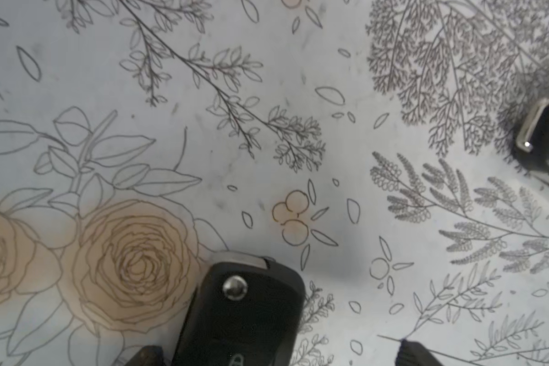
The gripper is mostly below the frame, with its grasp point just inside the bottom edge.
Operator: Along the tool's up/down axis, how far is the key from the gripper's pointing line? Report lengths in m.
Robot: Up 0.011 m.
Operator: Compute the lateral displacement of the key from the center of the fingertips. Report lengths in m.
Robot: Left 0.010 m.
